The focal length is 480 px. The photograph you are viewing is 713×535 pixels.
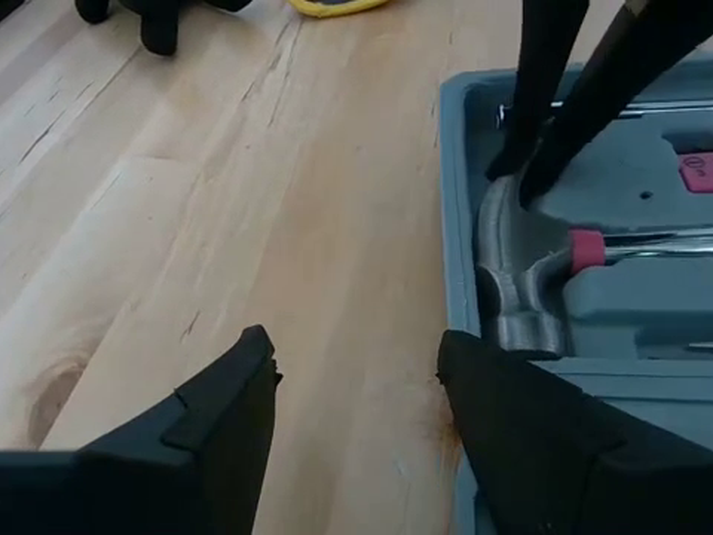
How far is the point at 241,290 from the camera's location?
0.148m

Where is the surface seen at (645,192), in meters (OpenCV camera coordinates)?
(0.076, -0.020, 0.132)

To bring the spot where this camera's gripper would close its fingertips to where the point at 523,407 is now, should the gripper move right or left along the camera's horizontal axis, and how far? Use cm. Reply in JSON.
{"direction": "right", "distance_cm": 2.3}

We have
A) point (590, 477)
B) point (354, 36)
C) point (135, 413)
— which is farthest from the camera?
point (354, 36)

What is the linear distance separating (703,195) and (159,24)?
0.771 ft

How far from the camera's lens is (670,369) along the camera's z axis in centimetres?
10.3

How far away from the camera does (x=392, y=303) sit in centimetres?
13.8

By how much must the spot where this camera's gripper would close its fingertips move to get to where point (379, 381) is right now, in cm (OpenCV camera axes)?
(0.3, 0.9, 1.6)

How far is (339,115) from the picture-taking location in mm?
197

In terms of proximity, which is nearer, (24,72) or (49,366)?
(49,366)

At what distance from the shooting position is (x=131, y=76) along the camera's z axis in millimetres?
233

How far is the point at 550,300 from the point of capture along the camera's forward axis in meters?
0.116

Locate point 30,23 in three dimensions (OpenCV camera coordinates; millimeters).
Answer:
(-200, -150, 281)

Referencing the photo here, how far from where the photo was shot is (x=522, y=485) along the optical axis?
0.076 m

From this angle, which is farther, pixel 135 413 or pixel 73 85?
pixel 73 85

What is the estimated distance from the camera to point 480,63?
0.679 ft

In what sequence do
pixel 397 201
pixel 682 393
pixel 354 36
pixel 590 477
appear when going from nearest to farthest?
pixel 590 477 → pixel 682 393 → pixel 397 201 → pixel 354 36

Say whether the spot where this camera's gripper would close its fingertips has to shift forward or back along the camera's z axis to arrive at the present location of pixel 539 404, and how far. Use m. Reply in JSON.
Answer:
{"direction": "back", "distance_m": 0.037}

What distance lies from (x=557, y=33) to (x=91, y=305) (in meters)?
0.155

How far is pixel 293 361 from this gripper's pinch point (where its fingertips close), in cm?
3.0

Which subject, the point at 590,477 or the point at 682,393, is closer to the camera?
the point at 590,477

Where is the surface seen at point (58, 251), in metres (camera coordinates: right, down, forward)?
(-0.108, -0.006, 0.167)

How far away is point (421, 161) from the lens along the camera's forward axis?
17.5cm

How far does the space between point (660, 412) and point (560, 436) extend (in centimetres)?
4.8

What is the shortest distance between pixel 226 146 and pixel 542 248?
0.129 metres

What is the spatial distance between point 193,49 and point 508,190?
0.187 m

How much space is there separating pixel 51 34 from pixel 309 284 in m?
0.253
